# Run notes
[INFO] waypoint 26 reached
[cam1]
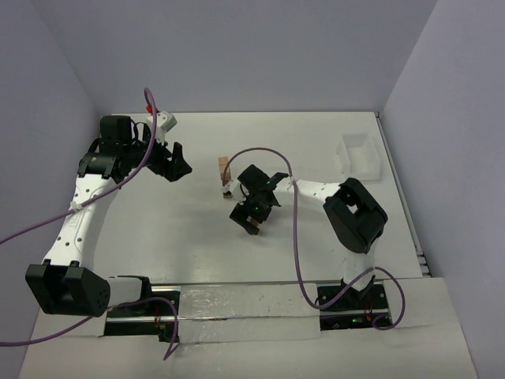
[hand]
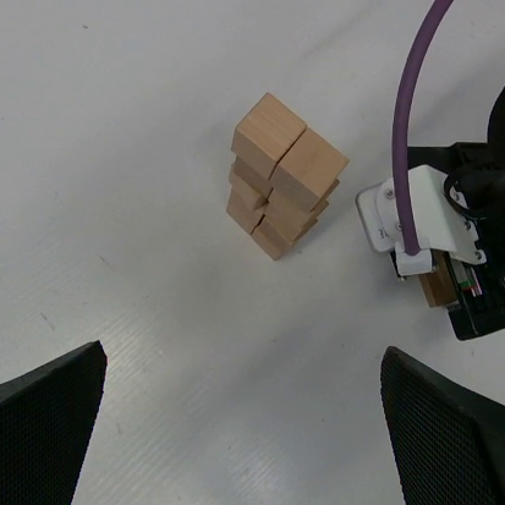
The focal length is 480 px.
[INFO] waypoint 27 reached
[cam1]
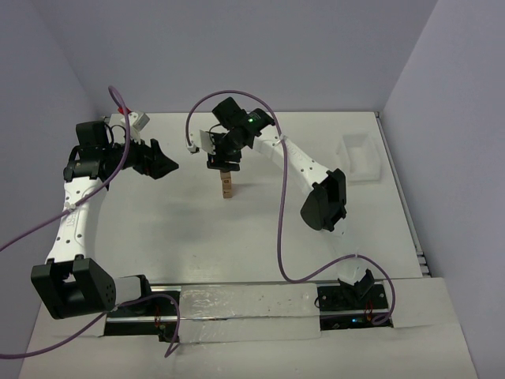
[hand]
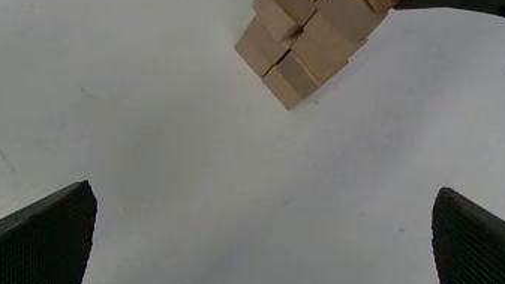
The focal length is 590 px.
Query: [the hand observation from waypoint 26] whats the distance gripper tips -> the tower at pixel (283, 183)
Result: 15.6cm, roughly.
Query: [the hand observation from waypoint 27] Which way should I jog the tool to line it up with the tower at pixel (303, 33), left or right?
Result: Going by the photo, right.
